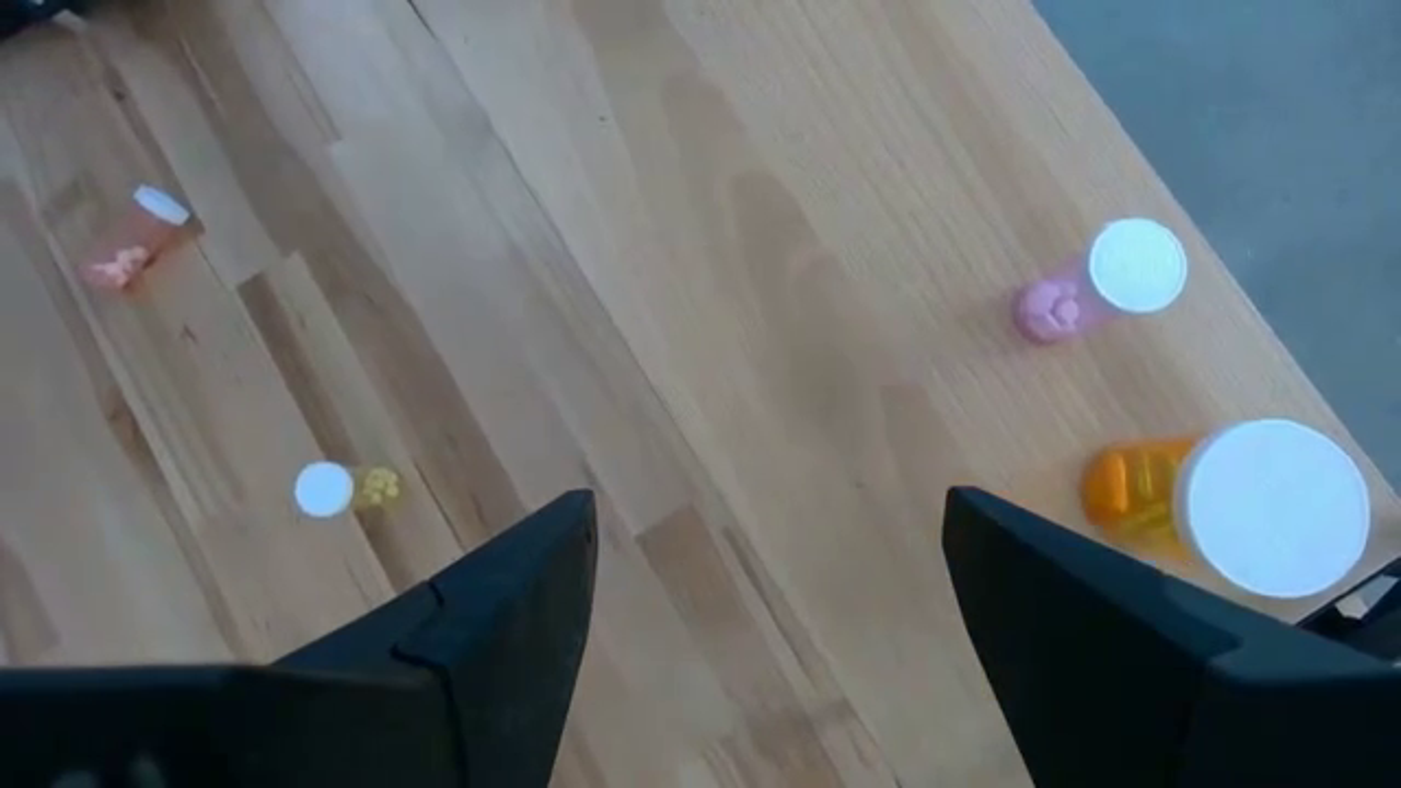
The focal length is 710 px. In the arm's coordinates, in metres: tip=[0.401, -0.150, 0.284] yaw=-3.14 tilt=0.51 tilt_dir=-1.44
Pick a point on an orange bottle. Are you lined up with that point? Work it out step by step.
Orange bottle: at (1226, 502)
Going straight down, the gripper lands at: (775, 506)
Offset right in the image ≈ 0.116 m
Offset up in the image ≈ 0.002 m
Image right, in the arm's axes = (cos(yaw), sin(yaw)) = (cos(-3.14), sin(-3.14)) = (-1.000, -0.002)
Image up, in the arm's axes = (-sin(yaw), cos(yaw)) = (0.002, -1.000)
Move = offset right × image right + offset up × image up = 0.116 × (-1.000, -0.002) + 0.002 × (0.002, -1.000) = (-0.116, -0.002) m
Target = tip + move = (0.401, -0.150) + (-0.116, -0.002) = (0.285, -0.152) m
Length of the move = √((-0.116)² + (-0.002)²) = 0.116 m
Lined up (within 0.02 m)? 0.116 ≥ 0.02, so no
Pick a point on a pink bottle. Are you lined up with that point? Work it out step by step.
Pink bottle: at (1086, 279)
Going straight down, the gripper lands at: (775, 506)
Offset right in the image ≈ 0.086 m
Offset up in the image ≈ 0.063 m
Image right, in the arm's axes = (cos(yaw), sin(yaw)) = (cos(-3.14), sin(-3.14)) = (-1.000, -0.002)
Image up, in the arm's axes = (-sin(yaw), cos(yaw)) = (0.002, -1.000)
Move = offset right × image right + offset up × image up = 0.086 × (-1.000, -0.002) + 0.063 × (0.002, -1.000) = (-0.086, -0.063) m
Target = tip + move = (0.401, -0.150) + (-0.086, -0.063) = (0.315, -0.213) m
Length of the move = √((-0.086)² + (-0.063)²) = 0.107 m
Lined up (within 0.02 m)? 0.107 ≥ 0.02, so no
